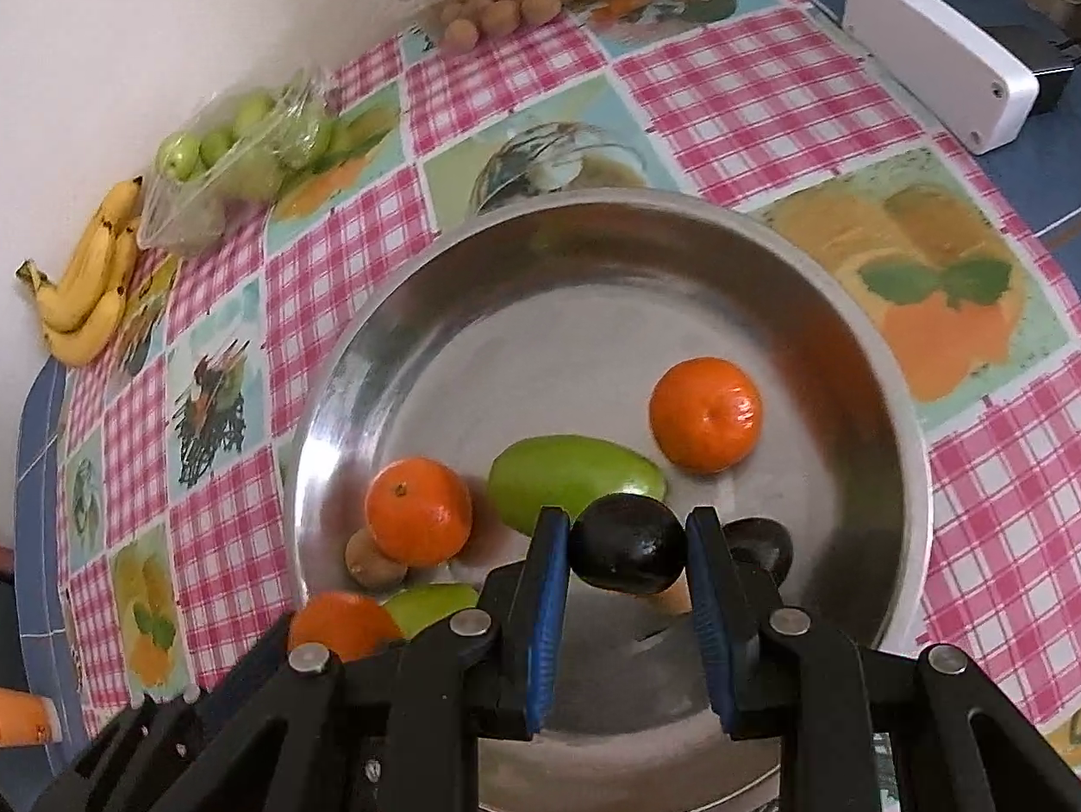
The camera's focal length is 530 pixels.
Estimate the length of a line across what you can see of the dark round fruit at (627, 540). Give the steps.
Physical size ≈ 2.3 cm
Edges: (627, 494), (627, 594)
Size in the image = 594 − 494 = 100 px
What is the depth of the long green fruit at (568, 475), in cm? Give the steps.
Physical size ≈ 5.4 cm
Edges: (487, 498), (643, 455)
Size in the image = √((643 − 487)² + (498 − 455)²) = 162 px
Distance = focal length × physical size / size in the image = 530 × 5.4 / 162 = 17.7 cm
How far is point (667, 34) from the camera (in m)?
0.261
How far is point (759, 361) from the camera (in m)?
0.189
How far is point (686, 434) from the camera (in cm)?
16.2
